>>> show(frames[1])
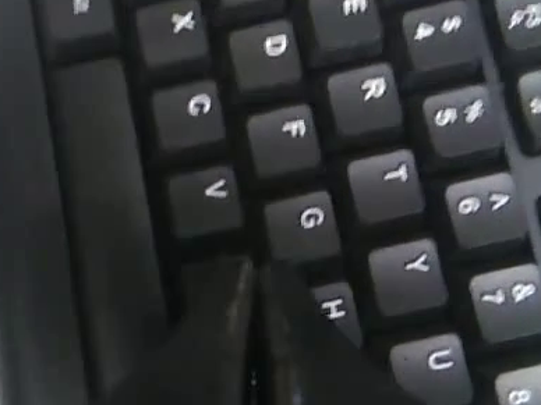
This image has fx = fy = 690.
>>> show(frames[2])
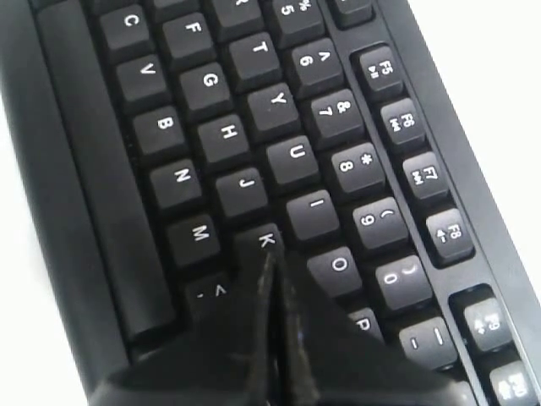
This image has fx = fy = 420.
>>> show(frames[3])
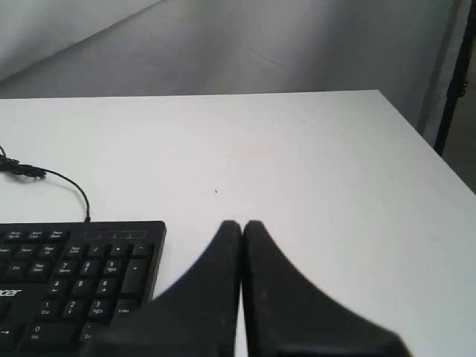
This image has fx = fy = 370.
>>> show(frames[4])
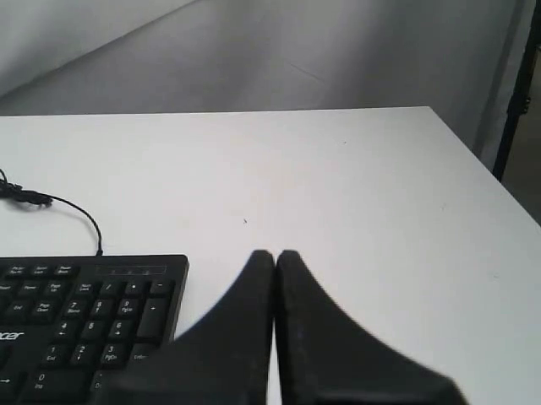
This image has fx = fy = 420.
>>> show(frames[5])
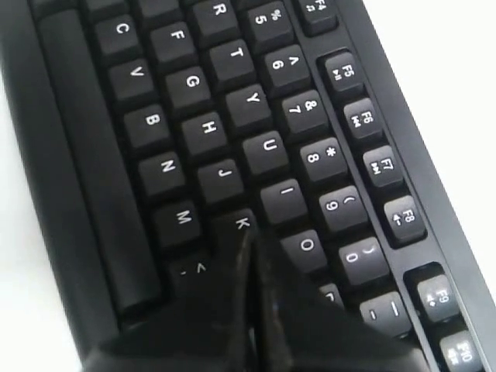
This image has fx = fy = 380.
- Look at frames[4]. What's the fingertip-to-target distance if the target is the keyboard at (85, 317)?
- Approximately 23.6 centimeters.
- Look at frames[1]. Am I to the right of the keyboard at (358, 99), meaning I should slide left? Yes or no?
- No.
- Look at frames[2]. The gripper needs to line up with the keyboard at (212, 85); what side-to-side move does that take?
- 2.0 centimeters left.
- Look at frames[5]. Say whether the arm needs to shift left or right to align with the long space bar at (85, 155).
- Left.
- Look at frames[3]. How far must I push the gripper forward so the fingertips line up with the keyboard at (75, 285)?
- Approximately 14.4 centimeters.
